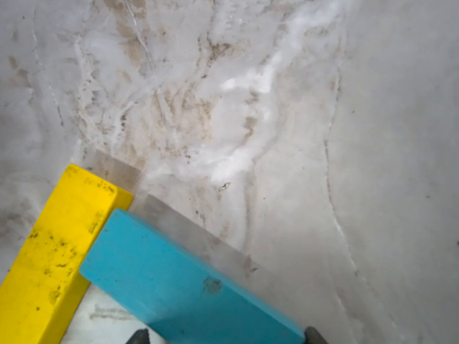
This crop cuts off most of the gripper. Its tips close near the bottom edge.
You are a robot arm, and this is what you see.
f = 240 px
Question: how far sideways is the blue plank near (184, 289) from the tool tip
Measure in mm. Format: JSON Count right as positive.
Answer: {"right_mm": -17}

